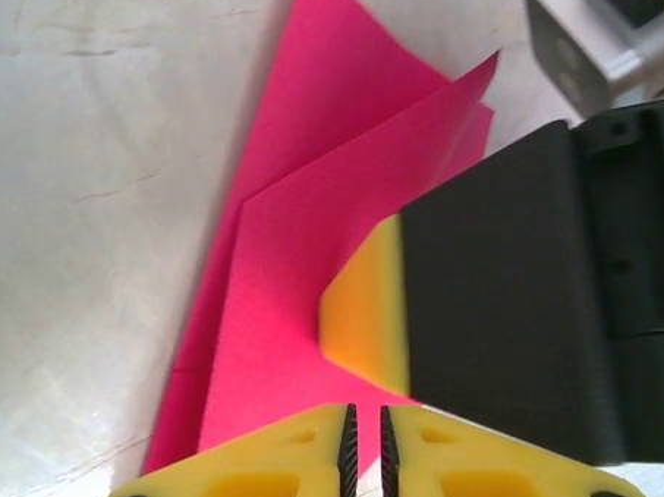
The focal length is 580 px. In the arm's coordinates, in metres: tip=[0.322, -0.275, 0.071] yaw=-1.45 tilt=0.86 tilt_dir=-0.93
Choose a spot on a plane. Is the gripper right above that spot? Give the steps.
Plane: at (329, 156)
Spot straight below the gripper: (202, 362)
Offset right in the image ≈ 0.035 m
Offset up in the image ≈ 0.046 m
Image right, in the arm's axes = (cos(yaw), sin(yaw)) = (cos(-1.45), sin(-1.45)) = (0.121, -0.993)
Image up, in the arm's axes = (-sin(yaw), cos(yaw)) = (0.993, 0.121)
Move = offset right × image right + offset up × image up = 0.035 × (0.121, -0.993) + 0.046 × (0.993, 0.121) = (0.050, -0.029) m
New position = tip + move = (0.322, -0.275) + (0.050, -0.029) = (0.372, -0.304) m
Length of the move = √(0.050² + (-0.029)²) = 0.058 m
Lined up (within 0.02 m)? 0.058 ≥ 0.02, so no
